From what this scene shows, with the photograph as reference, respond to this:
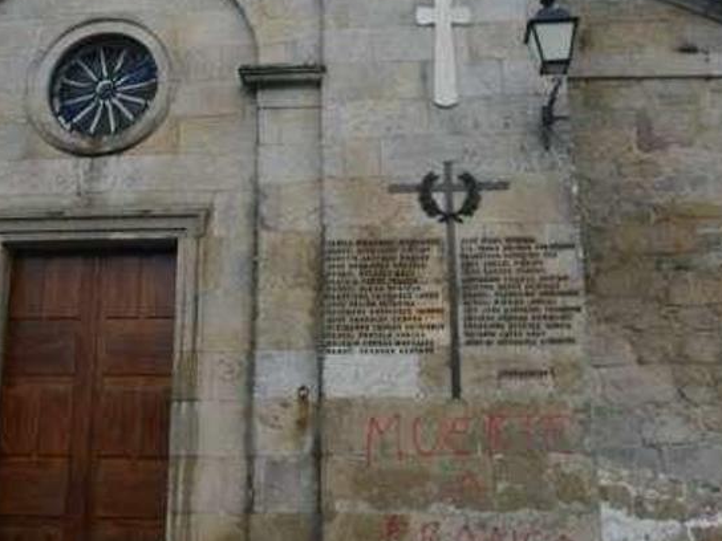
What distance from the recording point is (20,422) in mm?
7198

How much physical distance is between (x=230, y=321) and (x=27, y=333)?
1717 mm

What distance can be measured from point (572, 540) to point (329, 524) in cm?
163

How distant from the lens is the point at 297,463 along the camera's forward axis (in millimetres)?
6689

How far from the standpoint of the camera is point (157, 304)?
7.33m

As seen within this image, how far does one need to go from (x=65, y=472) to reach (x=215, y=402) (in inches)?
51.6

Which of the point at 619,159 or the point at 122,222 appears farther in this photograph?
the point at 619,159

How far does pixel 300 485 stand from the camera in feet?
21.8

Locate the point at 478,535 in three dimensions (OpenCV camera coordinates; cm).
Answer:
(79, 179, 643)

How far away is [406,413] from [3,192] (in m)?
3.74

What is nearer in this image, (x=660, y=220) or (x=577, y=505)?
(x=577, y=505)

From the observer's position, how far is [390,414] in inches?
263

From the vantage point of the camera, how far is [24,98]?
769 centimetres

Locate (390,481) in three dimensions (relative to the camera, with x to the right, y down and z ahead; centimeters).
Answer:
(20, 147, 656)

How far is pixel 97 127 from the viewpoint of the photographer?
7649 mm

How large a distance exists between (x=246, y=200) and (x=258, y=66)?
109 centimetres

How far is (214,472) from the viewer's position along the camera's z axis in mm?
6814

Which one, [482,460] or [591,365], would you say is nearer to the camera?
[482,460]

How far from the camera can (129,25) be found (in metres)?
7.79

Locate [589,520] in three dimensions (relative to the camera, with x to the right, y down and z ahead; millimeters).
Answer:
(1536, 1683, 6443)

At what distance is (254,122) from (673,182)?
3.89m
